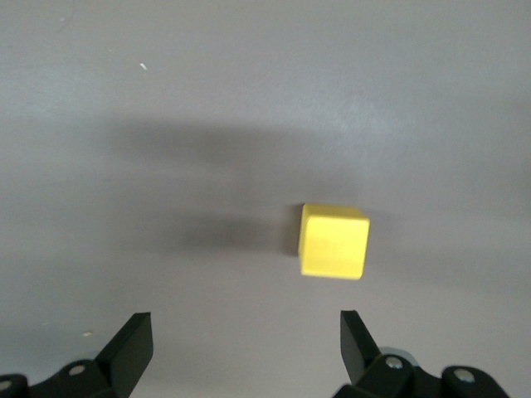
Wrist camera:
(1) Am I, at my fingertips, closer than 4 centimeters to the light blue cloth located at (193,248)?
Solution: no light blue cloth in view
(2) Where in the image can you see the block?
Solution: (333,240)
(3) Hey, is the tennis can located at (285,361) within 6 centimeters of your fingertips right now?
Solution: no tennis can in this image
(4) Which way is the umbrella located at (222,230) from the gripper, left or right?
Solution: not in frame
